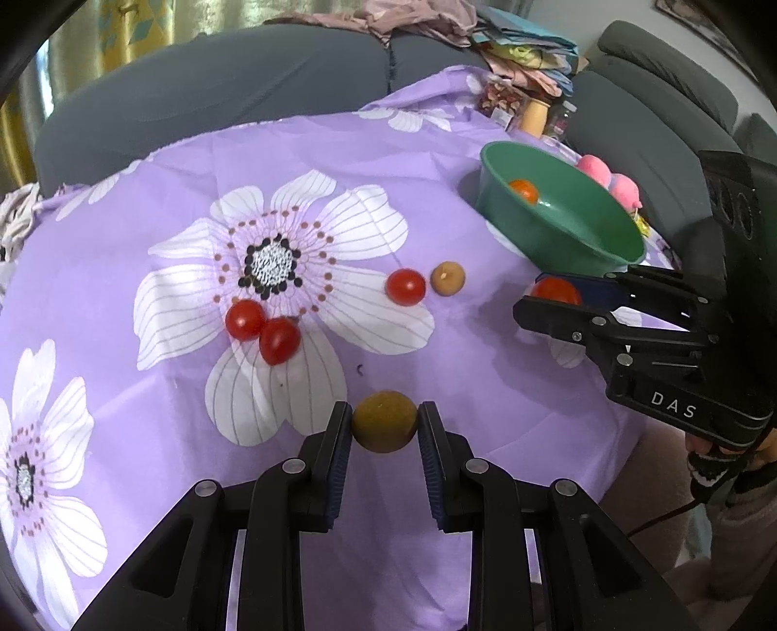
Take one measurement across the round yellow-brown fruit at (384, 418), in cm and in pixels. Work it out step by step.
True size ~ 2.4 cm
Endpoints: (384, 390), (384, 453)
Size in the image = 453 - 390 = 63 px
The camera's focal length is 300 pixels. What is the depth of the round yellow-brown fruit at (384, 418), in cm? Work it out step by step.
Distance = focal length * true size / size in the image = 300 * 2.4 / 63 = 11.4 cm
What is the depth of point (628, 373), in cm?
8.0
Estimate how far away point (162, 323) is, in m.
0.151
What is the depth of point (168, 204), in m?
0.235
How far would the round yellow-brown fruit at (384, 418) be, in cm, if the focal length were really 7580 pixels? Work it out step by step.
Distance = focal length * true size / size in the image = 7580 * 2.4 / 63 = 288.8 cm
